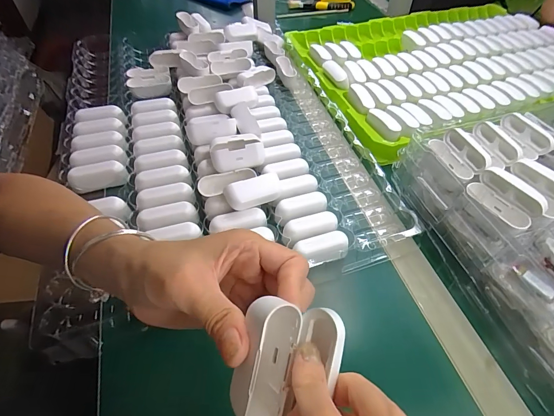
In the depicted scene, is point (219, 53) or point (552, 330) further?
point (219, 53)

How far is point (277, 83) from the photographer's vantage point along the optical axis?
562 millimetres

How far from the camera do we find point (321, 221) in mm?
359

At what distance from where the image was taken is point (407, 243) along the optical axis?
0.368m

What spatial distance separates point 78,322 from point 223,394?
15.5 cm

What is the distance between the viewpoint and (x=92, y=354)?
30.2 cm

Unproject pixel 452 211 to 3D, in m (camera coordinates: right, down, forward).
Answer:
(0.196, 0.004, 0.348)

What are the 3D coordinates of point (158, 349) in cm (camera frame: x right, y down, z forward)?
(-10.9, 13.1, 31.0)

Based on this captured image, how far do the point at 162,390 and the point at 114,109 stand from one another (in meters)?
0.387

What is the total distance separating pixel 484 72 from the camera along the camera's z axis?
54.9 centimetres

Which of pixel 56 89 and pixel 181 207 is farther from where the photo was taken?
pixel 56 89

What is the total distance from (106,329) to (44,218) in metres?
0.112

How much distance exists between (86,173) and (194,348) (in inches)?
9.79

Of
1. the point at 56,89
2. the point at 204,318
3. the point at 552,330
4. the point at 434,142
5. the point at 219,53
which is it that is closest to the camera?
the point at 204,318

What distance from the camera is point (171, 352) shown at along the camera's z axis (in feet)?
1.018

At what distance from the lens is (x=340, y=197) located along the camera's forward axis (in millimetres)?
411

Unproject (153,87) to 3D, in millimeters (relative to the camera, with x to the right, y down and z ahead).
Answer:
(-195, -193, 536)

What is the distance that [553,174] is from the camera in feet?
0.988

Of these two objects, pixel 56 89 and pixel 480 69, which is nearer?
pixel 480 69

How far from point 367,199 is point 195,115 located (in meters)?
0.276

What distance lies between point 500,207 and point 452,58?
40.2 centimetres

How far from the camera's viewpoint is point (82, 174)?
40.8 centimetres

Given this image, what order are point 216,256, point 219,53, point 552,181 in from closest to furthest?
point 216,256 → point 552,181 → point 219,53
